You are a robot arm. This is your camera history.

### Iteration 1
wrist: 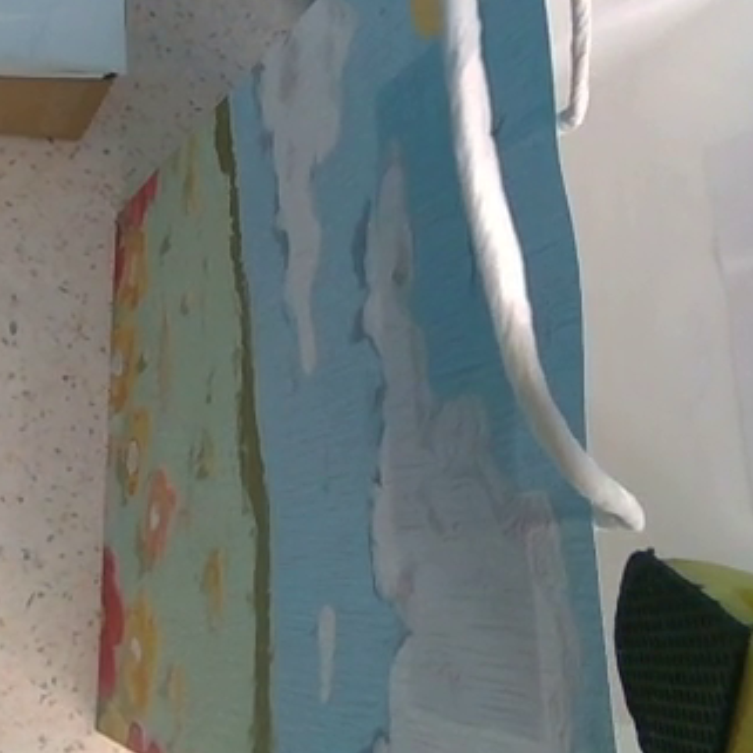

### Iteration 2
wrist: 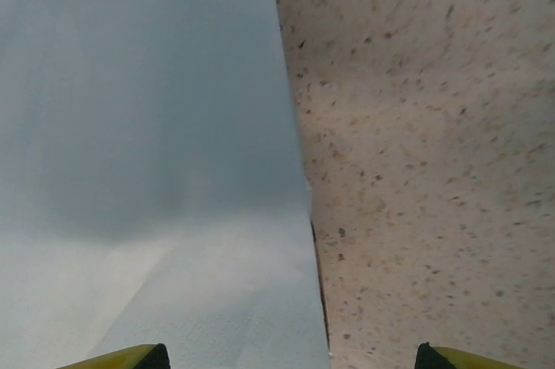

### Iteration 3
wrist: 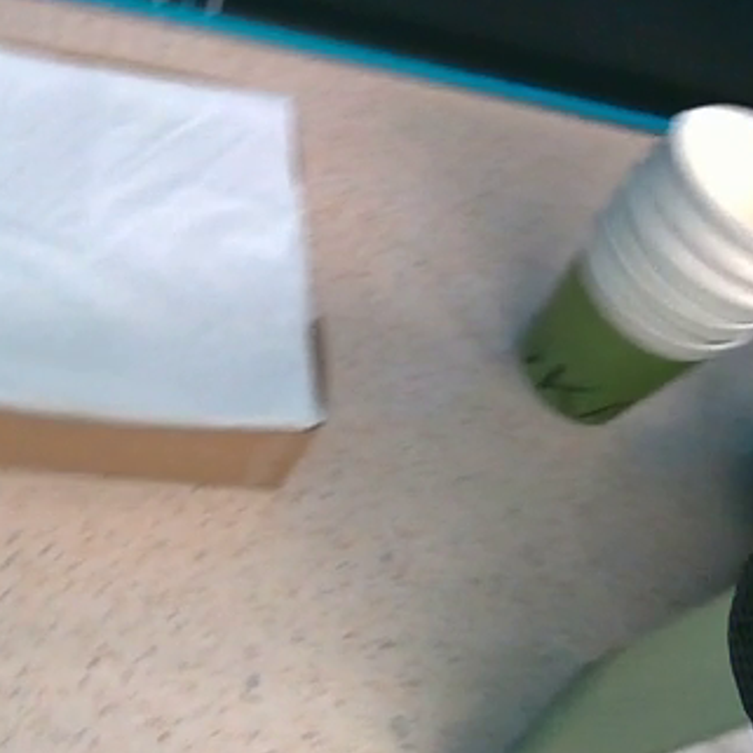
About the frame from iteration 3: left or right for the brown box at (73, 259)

Left, no doubt.

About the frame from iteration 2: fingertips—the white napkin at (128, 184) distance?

2.9 inches.

